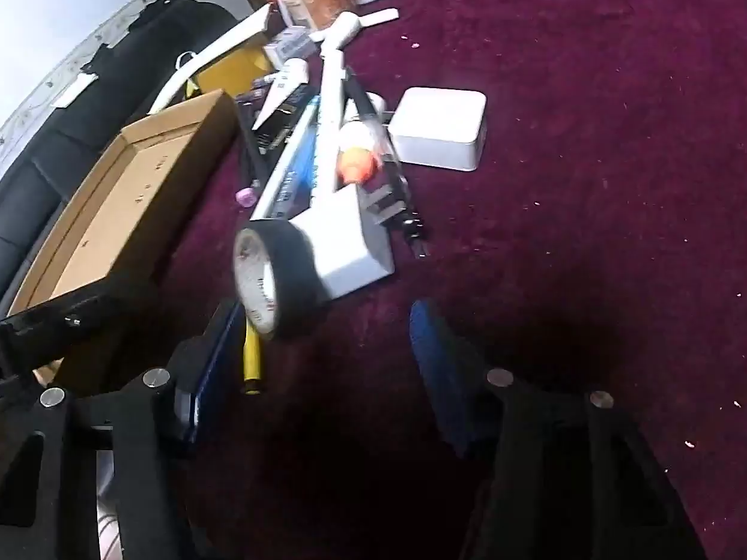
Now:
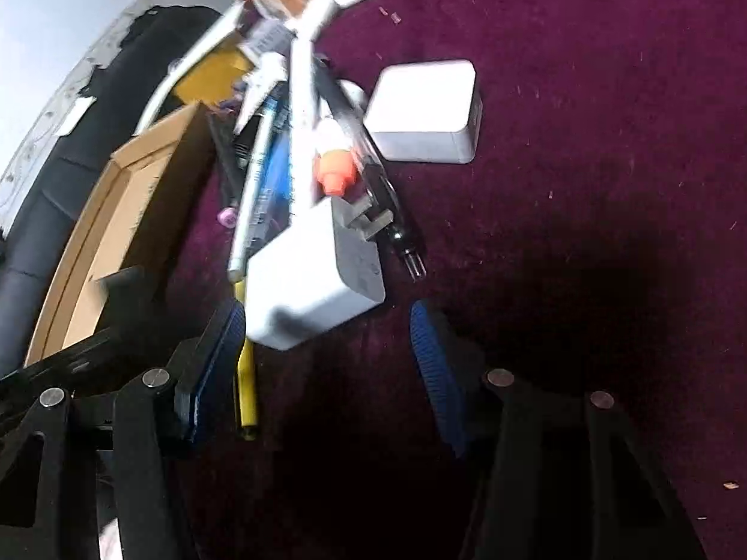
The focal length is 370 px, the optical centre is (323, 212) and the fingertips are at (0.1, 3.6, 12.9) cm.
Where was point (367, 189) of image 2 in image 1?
[385, 182]
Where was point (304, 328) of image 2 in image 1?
[319, 292]
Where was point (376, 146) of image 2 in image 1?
[394, 148]
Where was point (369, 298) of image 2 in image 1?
[382, 268]
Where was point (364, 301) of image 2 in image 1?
[378, 271]
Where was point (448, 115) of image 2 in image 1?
[460, 130]
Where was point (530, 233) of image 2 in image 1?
[522, 232]
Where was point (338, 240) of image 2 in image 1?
[362, 218]
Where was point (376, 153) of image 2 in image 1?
[394, 154]
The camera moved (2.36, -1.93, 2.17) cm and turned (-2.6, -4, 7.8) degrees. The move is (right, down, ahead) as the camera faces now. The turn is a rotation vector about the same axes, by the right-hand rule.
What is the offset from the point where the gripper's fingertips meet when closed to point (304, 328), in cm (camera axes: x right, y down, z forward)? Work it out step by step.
Match in image 1: (319, 292)
Lens distortion: small
With the camera's turn undone = (319, 292) rotated by (2.6, 4, -7.8) degrees = (354, 273)
Parallax in y = 273 - 328 = -55 px
Pixels from centre = 273 - 212 = 61 px
Depth = (focal length * move down - pixels from centre * move ahead) / parallax = (370 * (-1.93) - 61 * 2.17) / (-55) = (-714.1 - 132.37) / (-55) = -846.47 / (-55) = 15.4 cm
Right of the camera ~ -0.8 cm
Down from the camera ~ 5.0 cm
Offset = (right, down, depth) - fingertips = (-0.8, 5.0, 15.4) - (0.1, 3.6, 12.9) = (-0.9, 1.4, 2.5) cm
If I closed now, would that point be between the fingertips? no
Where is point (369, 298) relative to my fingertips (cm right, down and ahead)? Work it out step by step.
Match in image 1: (382, 268)
Lens distortion: small
With the camera's turn undone = (382, 268) rotated by (2.6, 4, -7.8) degrees = (414, 241)
Parallax in y = 241 - 298 = -57 px
Pixels from centre = 241 - 212 = 29 px
Depth = (focal length * move down - pixels from centre * move ahead) / parallax = (370 * (-1.93) - 29 * 2.17) / (-57) = (-714.1 - 62.93) / (-57) = -777.03 / (-57) = 13.6 cm
Right of the camera = (x - centre x) * depth / focal length = (369 - 323) * 13.6 / 370 = 1.7 cm
Down from the camera = (y - centre y) * depth / focal length = (298 - 212) * 13.6 / 370 = 3.2 cm
Offset = (right, down, depth) - fingertips = (1.7, 3.2, 13.6) - (0.1, 3.6, 12.9) = (1.6, -0.4, 0.7) cm
If I closed now, would that point be between the fingertips? maybe
